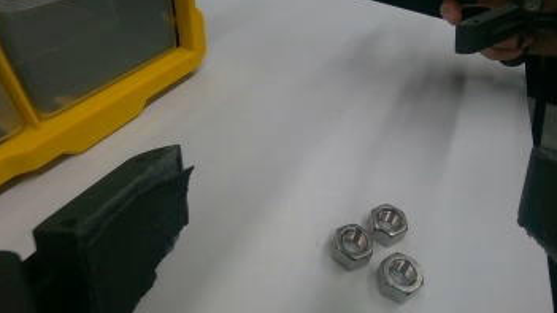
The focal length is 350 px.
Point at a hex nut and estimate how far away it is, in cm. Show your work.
Position in the image: (387, 226)
Edges: (379, 207), (396, 241)
Apparent span = √((396 - 379)² + (241 - 207)²) = 38 px
Actual span ≈ 2.1 cm
Distance = focal length × actual span / apparent span = 350 × 2.1 / 38 = 19.3 cm
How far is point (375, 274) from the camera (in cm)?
18.9
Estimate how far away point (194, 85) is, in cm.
28.8
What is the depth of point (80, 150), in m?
0.216
